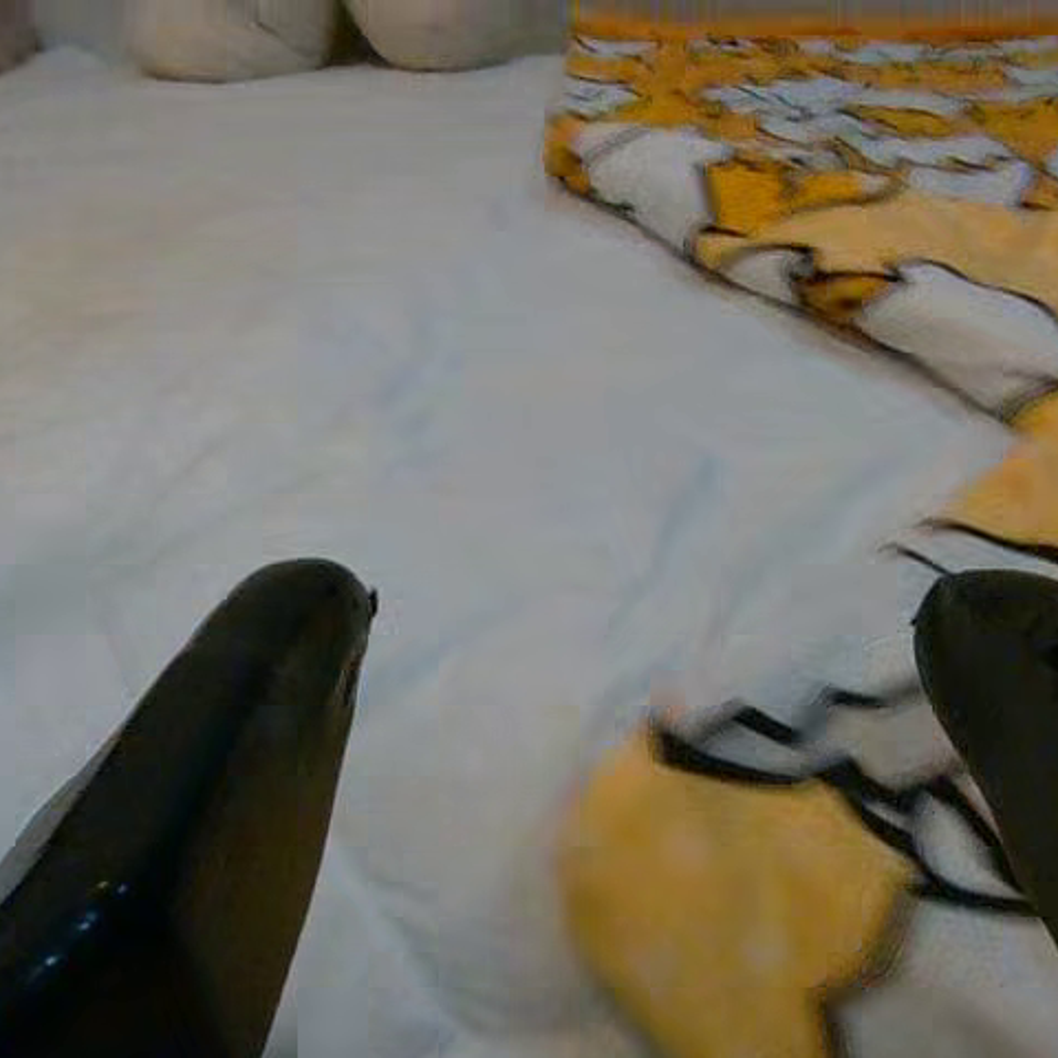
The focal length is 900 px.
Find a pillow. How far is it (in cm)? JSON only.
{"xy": [179, 38], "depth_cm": 101.6}
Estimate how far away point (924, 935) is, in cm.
19.9
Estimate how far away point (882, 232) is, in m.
0.452
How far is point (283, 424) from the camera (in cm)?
39.5
